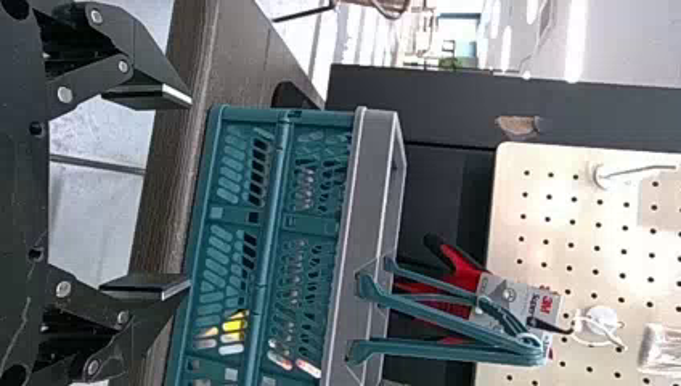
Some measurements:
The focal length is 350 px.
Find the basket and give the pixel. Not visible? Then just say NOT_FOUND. (x=273, y=234)
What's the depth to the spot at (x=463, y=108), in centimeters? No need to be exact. Roughly 54 centimetres.
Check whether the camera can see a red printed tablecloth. no
